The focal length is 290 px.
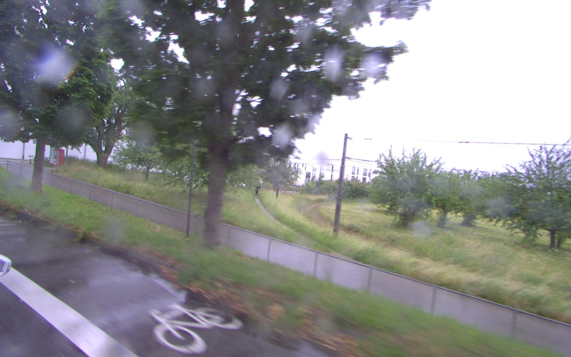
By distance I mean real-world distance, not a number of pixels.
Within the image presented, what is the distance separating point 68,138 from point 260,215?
34.7 ft

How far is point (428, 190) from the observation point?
21997 mm

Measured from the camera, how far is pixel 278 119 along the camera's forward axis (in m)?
5.37

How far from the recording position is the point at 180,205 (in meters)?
19.9

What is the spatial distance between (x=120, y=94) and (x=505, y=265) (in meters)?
37.0

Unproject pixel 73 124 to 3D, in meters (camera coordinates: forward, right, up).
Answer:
(11.15, -8.13, 2.26)

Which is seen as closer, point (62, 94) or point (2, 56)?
point (2, 56)

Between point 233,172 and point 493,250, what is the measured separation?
18752 millimetres

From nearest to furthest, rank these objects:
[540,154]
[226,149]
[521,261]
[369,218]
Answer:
[226,149]
[521,261]
[540,154]
[369,218]

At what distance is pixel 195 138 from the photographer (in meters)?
5.22

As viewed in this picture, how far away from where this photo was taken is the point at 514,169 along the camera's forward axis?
948 inches

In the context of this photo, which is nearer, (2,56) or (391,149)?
(2,56)

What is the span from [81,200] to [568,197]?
3005 cm

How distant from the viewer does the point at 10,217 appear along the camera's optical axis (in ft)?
22.6

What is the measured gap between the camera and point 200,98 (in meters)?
4.86

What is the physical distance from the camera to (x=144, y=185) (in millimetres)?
23137

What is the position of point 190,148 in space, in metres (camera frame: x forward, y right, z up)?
(6.68, -2.19, 0.83)

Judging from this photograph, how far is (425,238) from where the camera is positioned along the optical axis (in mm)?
21704

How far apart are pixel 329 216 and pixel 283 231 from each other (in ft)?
49.7

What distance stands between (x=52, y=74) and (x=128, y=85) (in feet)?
23.8

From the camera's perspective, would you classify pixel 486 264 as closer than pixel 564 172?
Yes

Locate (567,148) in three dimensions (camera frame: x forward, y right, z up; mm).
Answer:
(21865, 20916, 2690)

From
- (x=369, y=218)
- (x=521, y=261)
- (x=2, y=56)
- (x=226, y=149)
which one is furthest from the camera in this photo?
(x=369, y=218)
